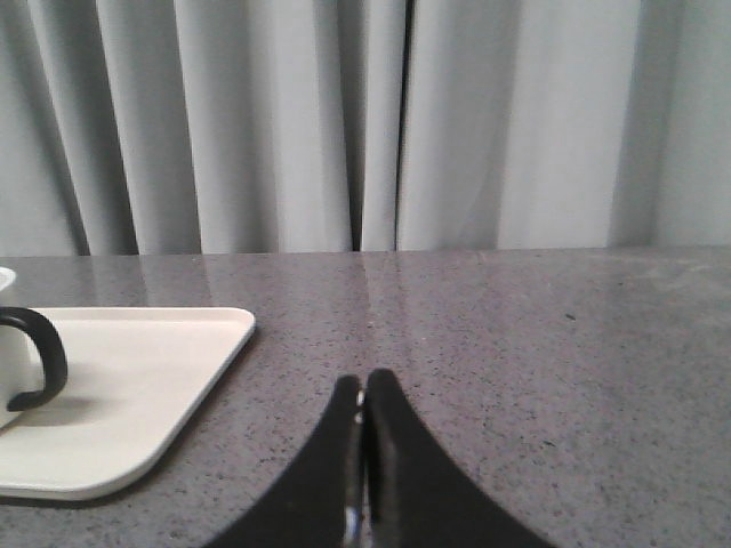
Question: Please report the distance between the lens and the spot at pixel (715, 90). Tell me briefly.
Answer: 59.1 cm from the camera.

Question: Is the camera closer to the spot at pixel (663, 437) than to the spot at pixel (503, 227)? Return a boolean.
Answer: True

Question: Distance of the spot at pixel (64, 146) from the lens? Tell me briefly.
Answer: Estimated at 68.1 cm.

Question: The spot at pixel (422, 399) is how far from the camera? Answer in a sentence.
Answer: It's roughly 35.5 cm from the lens.

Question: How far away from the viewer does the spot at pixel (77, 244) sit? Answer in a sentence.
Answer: I'd say 73.0 cm.

